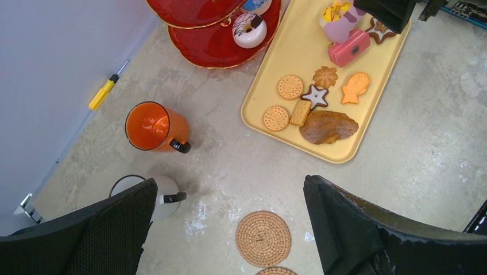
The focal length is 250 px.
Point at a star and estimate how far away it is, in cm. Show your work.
Position in the image: (315, 95)
Opposite edges: (309, 89), (326, 106)
Apparent size = sqrt((326 - 309)**2 + (106 - 89)**2) = 24 px
Physical size ~ 4.5 cm
Distance from the camera = focal length * physical size / apparent size = 250 * 4.5 / 24 = 46.9 cm
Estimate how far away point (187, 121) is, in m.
0.506
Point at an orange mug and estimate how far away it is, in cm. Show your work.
Position in the image: (156, 126)
Opposite edges: (125, 124), (188, 128)
Apparent size = sqrt((188 - 125)**2 + (128 - 124)**2) = 63 px
Physical size ~ 11.1 cm
Distance from the camera = focal length * physical size / apparent size = 250 * 11.1 / 63 = 44.0 cm
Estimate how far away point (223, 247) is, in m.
0.459
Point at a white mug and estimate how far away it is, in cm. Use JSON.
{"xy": [169, 196], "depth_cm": 40.2}
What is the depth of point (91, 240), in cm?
8.2
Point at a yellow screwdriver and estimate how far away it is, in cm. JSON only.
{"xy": [100, 97], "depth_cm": 55.8}
